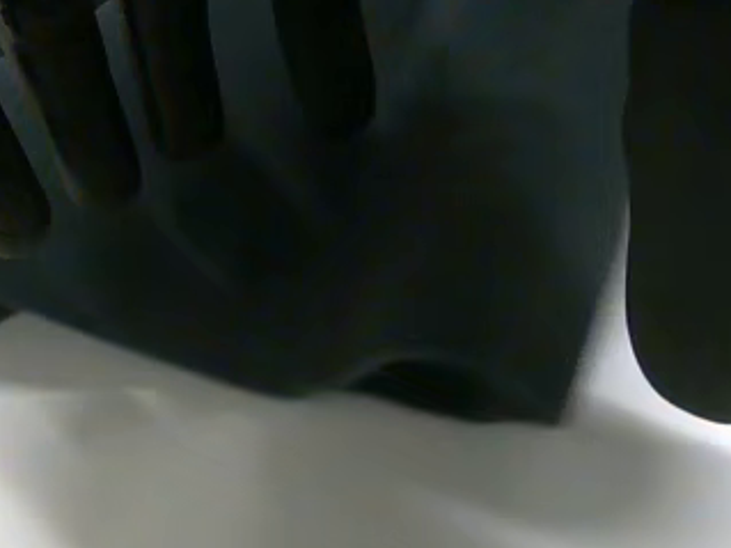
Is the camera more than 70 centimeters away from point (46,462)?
no
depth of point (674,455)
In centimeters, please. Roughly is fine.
31 centimeters
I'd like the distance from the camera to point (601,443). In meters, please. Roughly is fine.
0.31 meters
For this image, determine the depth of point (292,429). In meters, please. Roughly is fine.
0.33 meters
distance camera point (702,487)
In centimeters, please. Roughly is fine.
30 centimeters
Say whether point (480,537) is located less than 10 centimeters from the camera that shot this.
no
